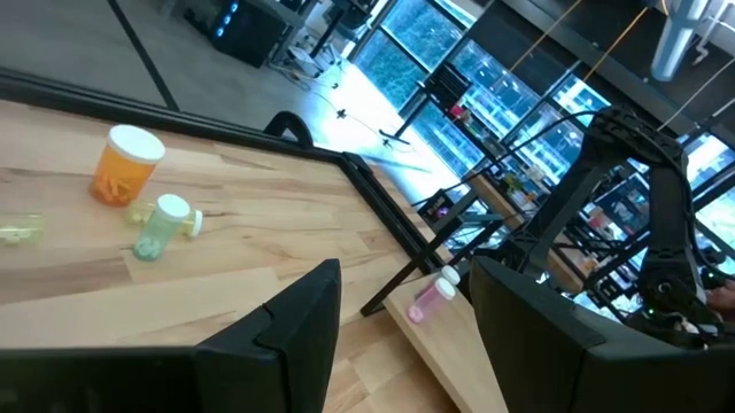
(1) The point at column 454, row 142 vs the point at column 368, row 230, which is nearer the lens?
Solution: the point at column 368, row 230
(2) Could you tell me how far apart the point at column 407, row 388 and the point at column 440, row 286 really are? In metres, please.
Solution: 0.12 m
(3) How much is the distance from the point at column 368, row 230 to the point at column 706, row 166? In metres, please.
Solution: 4.01 m
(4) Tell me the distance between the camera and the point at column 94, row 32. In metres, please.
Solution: 2.09 m
